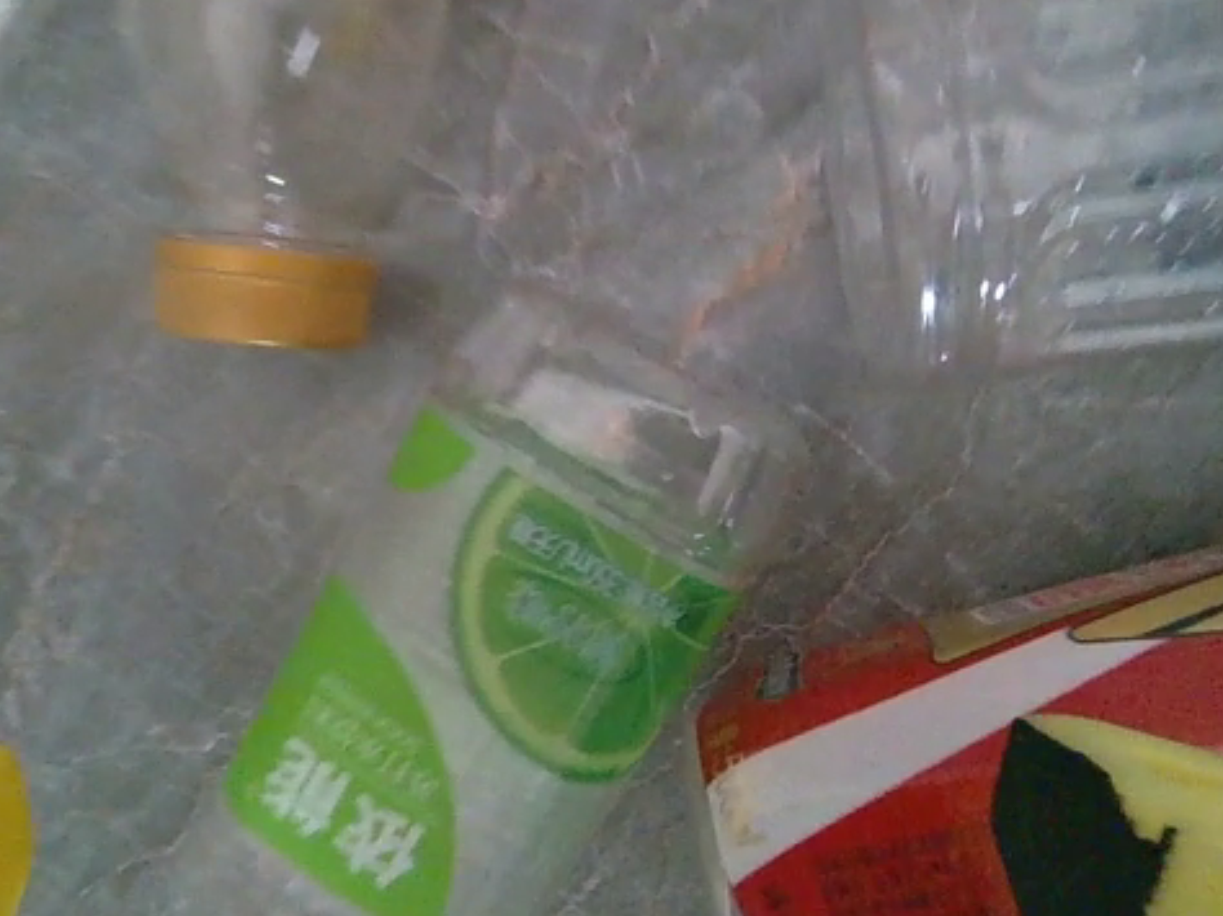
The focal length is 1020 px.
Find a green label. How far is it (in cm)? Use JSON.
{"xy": [336, 777], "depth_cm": 15.2}
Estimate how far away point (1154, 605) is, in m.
0.14
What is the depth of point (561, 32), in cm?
19.9
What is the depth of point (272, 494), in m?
0.22
